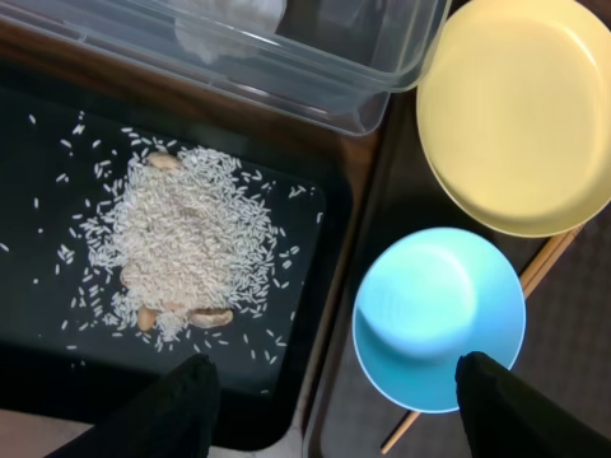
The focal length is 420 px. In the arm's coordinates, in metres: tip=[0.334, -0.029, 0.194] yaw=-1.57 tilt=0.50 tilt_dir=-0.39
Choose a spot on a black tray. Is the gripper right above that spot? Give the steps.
Black tray: pixel (1, 363)
Where the gripper would land: (273, 277)
Gap right in the picture ≈ -0.171 m
Gap up in the picture ≈ -0.054 m
Picture right, in the arm's axes = (cos(yaw), sin(yaw)) = (cos(-1.57), sin(-1.57)) = (0.001, -1.000)
Picture up, in the arm's axes = (-sin(yaw), cos(yaw)) = (1.000, 0.001)
Move = gap right × picture right + gap up × picture up = -0.171 × (0.001, -1.000) + (-0.054) × (1.000, 0.001) = (-0.054, 0.171) m
New position = tip + move = (0.334, -0.029) + (-0.054, 0.171) = (0.280, 0.142) m
Length of the move = √((-0.054)² + 0.171²) = 0.179 m
Lined up (within 0.02 m)? 0.179 ≥ 0.02, so no
